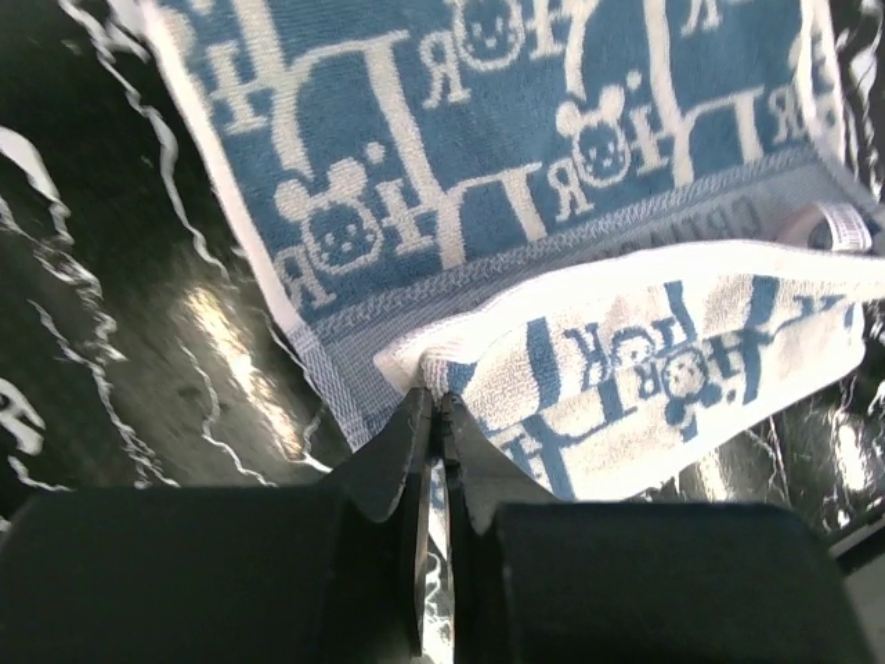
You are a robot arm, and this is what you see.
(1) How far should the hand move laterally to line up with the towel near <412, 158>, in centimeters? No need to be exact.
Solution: From here, 1 centimeter left.
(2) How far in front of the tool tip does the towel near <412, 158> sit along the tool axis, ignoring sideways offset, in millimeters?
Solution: About 100 millimeters.
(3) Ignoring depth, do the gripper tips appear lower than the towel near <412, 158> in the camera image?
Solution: Yes.
